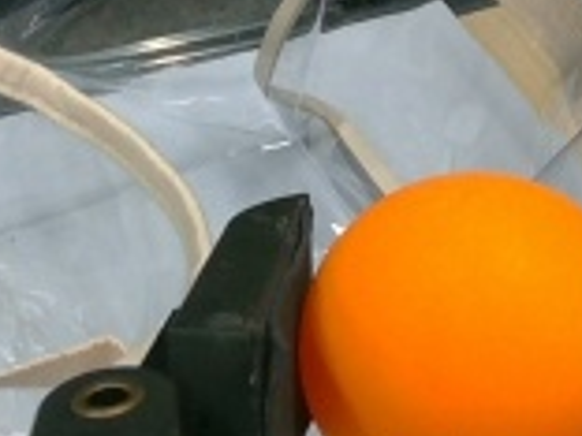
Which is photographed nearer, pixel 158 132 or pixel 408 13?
pixel 158 132

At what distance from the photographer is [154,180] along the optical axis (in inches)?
7.21

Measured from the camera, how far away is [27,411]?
336mm

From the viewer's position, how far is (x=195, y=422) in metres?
0.076

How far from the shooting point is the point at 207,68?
44.8 cm

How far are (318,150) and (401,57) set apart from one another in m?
0.092

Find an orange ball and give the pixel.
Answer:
(475, 344)

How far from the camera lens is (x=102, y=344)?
19.1 centimetres

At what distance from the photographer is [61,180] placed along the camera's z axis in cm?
40.7

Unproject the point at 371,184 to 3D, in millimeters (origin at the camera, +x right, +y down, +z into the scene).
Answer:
(42, -17, 410)

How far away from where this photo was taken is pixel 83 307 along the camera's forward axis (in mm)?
367

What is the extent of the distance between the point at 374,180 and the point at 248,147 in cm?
6.8

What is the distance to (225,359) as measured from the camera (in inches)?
2.93

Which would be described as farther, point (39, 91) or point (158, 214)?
point (158, 214)

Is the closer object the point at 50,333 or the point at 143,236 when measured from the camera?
the point at 50,333

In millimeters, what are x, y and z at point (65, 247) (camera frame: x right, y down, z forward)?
(-101, 14, 385)

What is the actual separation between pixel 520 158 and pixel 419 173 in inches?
2.33
